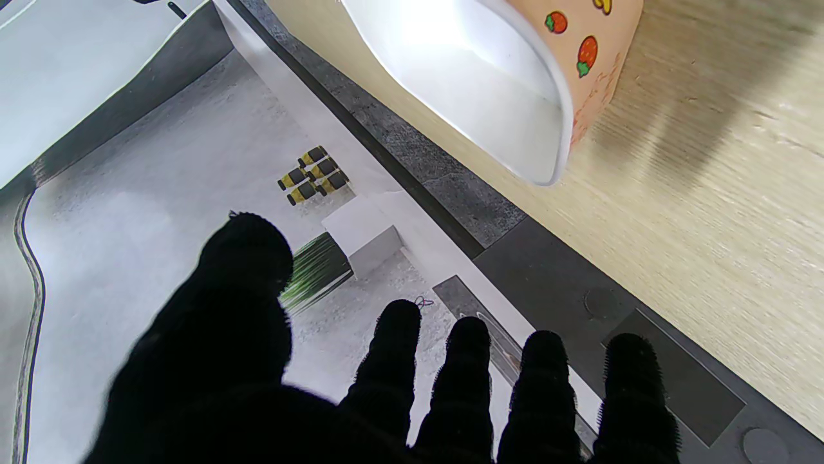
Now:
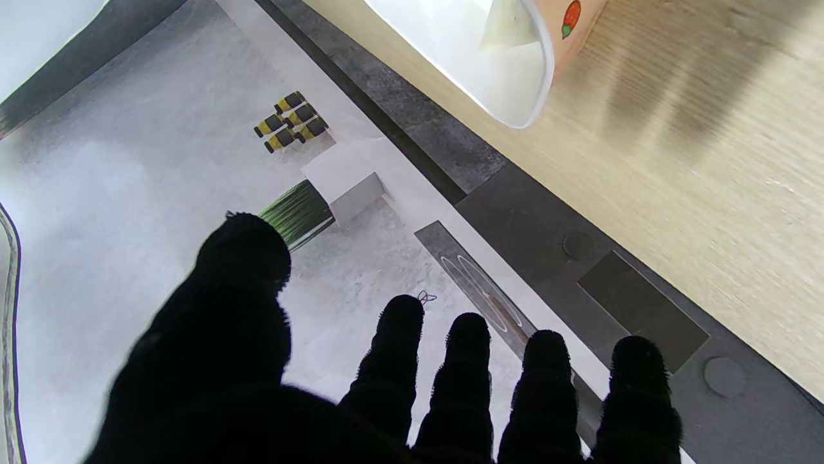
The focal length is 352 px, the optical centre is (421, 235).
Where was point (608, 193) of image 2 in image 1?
[630, 255]
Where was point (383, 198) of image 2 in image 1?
[401, 251]
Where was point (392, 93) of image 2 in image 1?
[411, 147]
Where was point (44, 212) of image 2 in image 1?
[72, 259]
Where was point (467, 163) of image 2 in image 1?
[484, 217]
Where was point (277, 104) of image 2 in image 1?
[300, 158]
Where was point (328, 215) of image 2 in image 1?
[347, 268]
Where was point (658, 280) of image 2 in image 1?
[687, 341]
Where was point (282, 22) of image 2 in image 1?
[307, 82]
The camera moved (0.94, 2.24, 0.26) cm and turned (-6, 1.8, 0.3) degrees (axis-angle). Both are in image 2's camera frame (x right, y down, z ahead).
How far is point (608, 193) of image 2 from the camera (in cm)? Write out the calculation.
Same point in image 1: (630, 255)
Lens distortion: small
Corrected for the turn = (630, 255) rotated by (6, -1.8, -0.3) degrees = (615, 217)
Parallax in y = 217 - 193 = 24 px
Pixels from centre = 217 - 235 = -18 px
Depth = (focal length * move down - pixels from centre * move ahead) / parallax = (352 * 2.24 - (-18) * 0.26) / 24 = (788.48 - (-4.68)) / 24 = 793.16 / 24 = 33.0 cm
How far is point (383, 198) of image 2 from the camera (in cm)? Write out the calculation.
Same point in image 1: (401, 251)
Lens distortion: small
Corrected for the turn = (401, 251) rotated by (6, -1.8, -0.3) degrees = (390, 214)
Parallax in y = 214 - 198 = 16 px
Pixels from centre = 214 - 235 = -21 px
Depth = (focal length * move down - pixels from centre * move ahead) / parallax = (352 * 2.24 - (-21) * 0.26) / 16 = (788.48 - (-5.46)) / 16 = 793.94 / 16 = 49.6 cm
